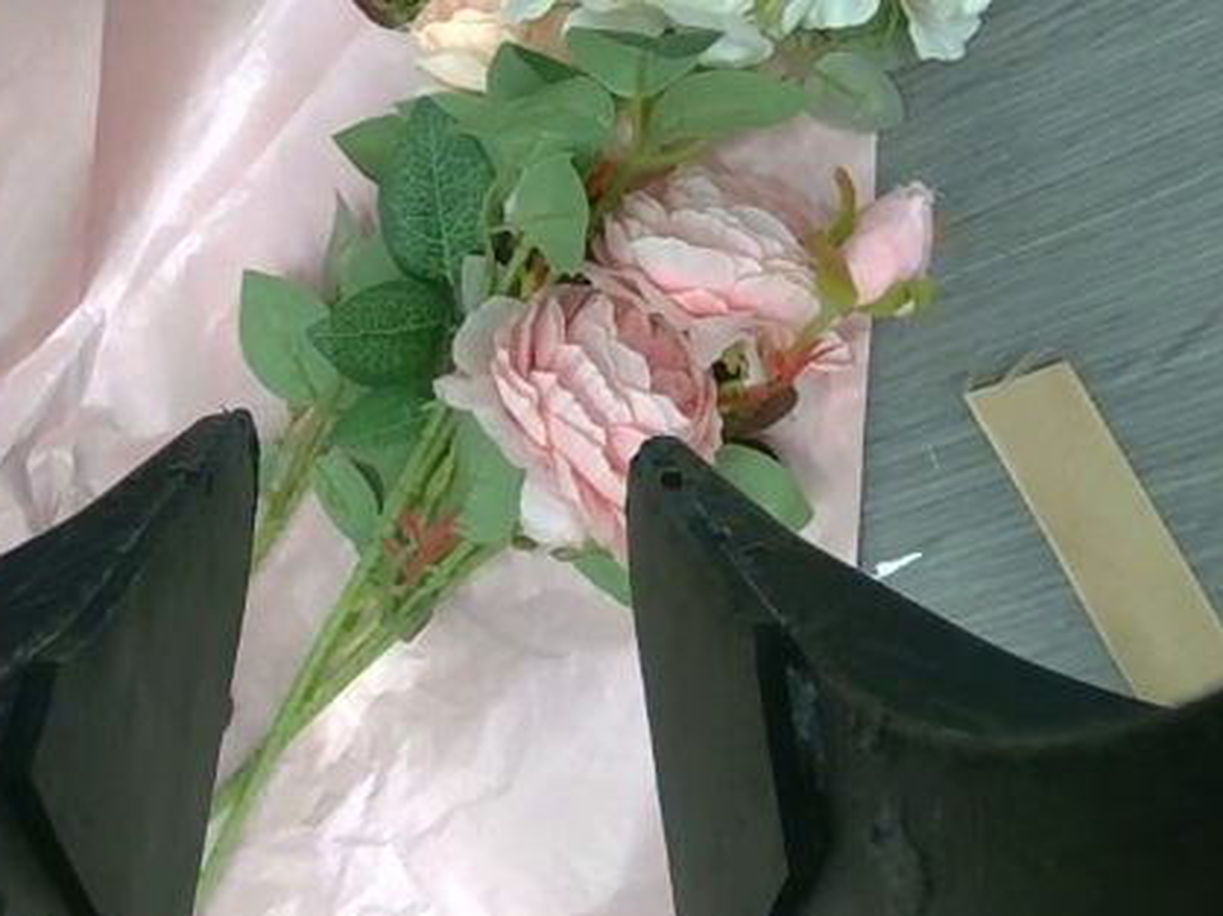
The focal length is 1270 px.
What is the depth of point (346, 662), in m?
0.39
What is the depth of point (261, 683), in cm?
42.1
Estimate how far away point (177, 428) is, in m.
0.44
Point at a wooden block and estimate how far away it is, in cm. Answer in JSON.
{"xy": [1130, 575], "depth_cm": 31.2}
